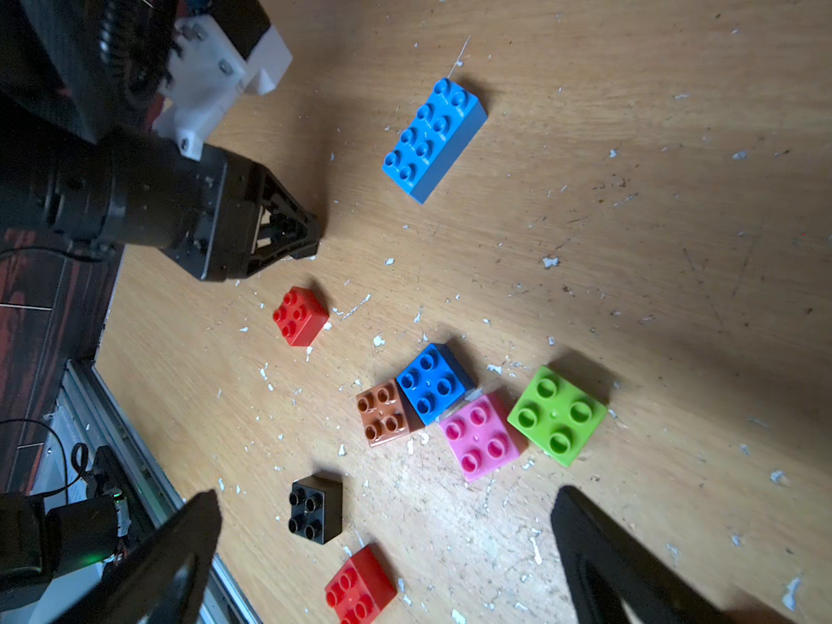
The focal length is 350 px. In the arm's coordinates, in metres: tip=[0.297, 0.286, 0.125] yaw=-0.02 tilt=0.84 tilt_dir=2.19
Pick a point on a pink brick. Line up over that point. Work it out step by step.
Pink brick: at (476, 432)
Going straight down, the gripper lands at: (486, 448)
Offset right in the image: about -0.005 m
Offset up in the image: about 0.006 m
Image right, in the arm's axes = (cos(yaw), sin(yaw)) = (cos(-0.02), sin(-0.02)) = (1.000, -0.020)
Image up, in the arm's axes = (-sin(yaw), cos(yaw)) = (0.020, 1.000)
Move = offset right * image right + offset up * image up = -0.005 * (1.000, -0.020) + 0.006 * (0.020, 1.000) = (-0.005, 0.006) m
Target = tip + move = (0.297, 0.286) + (-0.005, 0.006) = (0.292, 0.292) m
Distance to move = sqrt((-0.005)^2 + 0.006^2) = 0.008 m
Lined up before the move (within 0.02 m)? 0.008 < 0.02, so yes
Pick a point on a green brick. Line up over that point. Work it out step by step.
Green brick: at (556, 414)
Going straight down, the gripper lands at: (486, 448)
Offset right in the image: about 0.033 m
Offset up in the image: about 0.017 m
Image right, in the arm's axes = (cos(yaw), sin(yaw)) = (cos(-0.02), sin(-0.02)) = (1.000, -0.020)
Image up, in the arm's axes = (-sin(yaw), cos(yaw)) = (0.020, 1.000)
Move = offset right * image right + offset up * image up = 0.033 * (1.000, -0.020) + 0.017 * (0.020, 1.000) = (0.033, 0.016) m
Target = tip + move = (0.297, 0.286) + (0.033, 0.016) = (0.330, 0.302) m
Distance to move = sqrt(0.033^2 + 0.016^2) = 0.037 m
Lined up before the move (within 0.02 m)? 0.037 >= 0.02, so no
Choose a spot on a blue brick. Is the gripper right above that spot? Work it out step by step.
Blue brick: at (452, 115)
Going straight down, the gripper lands at: (486, 448)
Offset right in the image: about -0.012 m
Offset up in the image: about 0.176 m
Image right, in the arm's axes = (cos(yaw), sin(yaw)) = (cos(-0.02), sin(-0.02)) = (1.000, -0.020)
Image up, in the arm's axes = (-sin(yaw), cos(yaw)) = (0.020, 1.000)
Move = offset right * image right + offset up * image up = -0.012 * (1.000, -0.020) + 0.176 * (0.020, 1.000) = (-0.008, 0.176) m
Target = tip + move = (0.297, 0.286) + (-0.008, 0.176) = (0.289, 0.462) m
Distance to move = sqrt((-0.008)^2 + 0.176^2) = 0.176 m
Lined up (within 0.02 m)? 0.176 >= 0.02, so no
